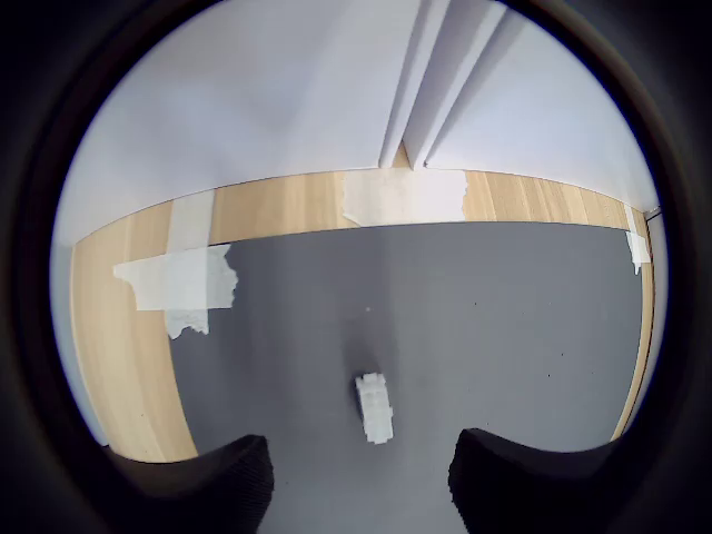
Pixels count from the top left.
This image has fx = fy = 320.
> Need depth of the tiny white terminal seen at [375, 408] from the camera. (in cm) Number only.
10.9
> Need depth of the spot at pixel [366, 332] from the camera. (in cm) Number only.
13.6
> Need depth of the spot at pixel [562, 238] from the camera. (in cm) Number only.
14.8
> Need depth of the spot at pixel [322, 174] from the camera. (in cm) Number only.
14.7
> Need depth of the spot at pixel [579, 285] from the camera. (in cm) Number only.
14.4
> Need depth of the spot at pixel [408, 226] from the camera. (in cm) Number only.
14.4
